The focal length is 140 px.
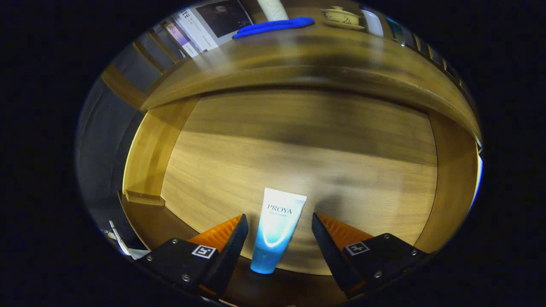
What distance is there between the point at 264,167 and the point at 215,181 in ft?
0.248

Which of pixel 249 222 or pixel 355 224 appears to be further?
pixel 249 222

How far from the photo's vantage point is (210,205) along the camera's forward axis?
0.170m

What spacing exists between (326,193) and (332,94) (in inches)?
6.19

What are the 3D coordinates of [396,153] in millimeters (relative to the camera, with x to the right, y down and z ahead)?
(148, -8, 126)

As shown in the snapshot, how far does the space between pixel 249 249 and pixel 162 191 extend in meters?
0.227

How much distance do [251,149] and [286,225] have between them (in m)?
0.115

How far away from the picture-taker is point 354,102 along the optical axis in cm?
16.0

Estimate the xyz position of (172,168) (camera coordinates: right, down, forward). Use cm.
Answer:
(-20.7, 2.1, 21.8)

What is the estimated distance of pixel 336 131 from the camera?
0.156 meters

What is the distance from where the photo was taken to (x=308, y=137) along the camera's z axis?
0.538 feet

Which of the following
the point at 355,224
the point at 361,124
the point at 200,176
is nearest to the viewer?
the point at 355,224

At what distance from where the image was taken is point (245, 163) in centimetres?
17.6

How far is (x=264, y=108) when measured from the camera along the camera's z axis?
0.646 feet

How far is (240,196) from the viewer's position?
0.536ft

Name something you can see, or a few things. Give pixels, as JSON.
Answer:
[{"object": "pale lidded cup", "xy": [341, 17]}, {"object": "countertop", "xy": [324, 55]}]

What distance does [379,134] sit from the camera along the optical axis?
0.139 meters

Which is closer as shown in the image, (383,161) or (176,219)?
(383,161)
